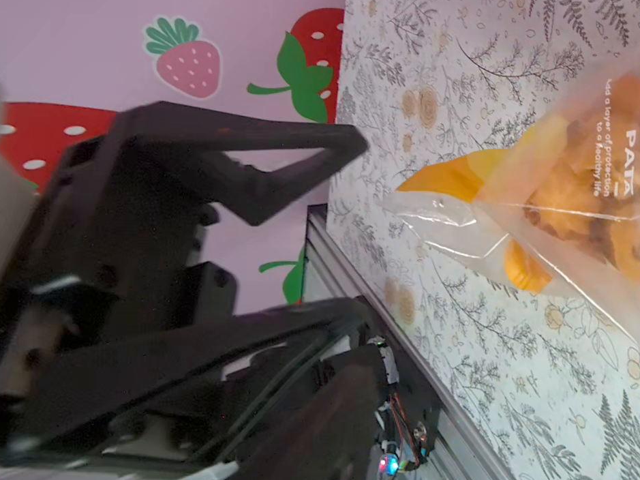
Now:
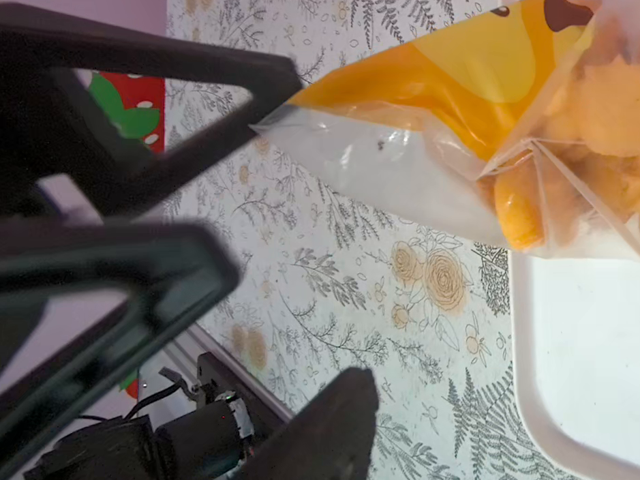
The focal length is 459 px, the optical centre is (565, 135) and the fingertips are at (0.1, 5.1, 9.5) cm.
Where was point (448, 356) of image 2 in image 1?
[604, 372]
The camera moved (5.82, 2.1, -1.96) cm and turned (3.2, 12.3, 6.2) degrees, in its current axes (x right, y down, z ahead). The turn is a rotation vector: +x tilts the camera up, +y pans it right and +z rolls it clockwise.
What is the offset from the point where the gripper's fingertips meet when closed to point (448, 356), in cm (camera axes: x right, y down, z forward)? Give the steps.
Match in image 1: (604, 372)
Lens distortion: small
With the camera's turn undone = (604, 372) rotated by (-3.2, -12.3, -6.2) degrees = (533, 405)
Parallax in x = 533 - 448 = 85 px
Pixels from centre = 533 - 565 = -32 px
Depth = (focal length * move right - pixels from centre * move ahead) / parallax = (459 * 5.82 - (-32) * (-1.96)) / 85 = (2671.38 - 62.72) / 85 = 2608.66 / 85 = 30.7 cm
Right of the camera ≈ -7.9 cm
Down from the camera ≈ 13.8 cm
Offset = (right, down, depth) - fingertips = (-7.9, 13.8, 30.7) - (0.1, 5.1, 9.5) = (-8.0, 8.7, 21.2) cm
Between the fingers? no
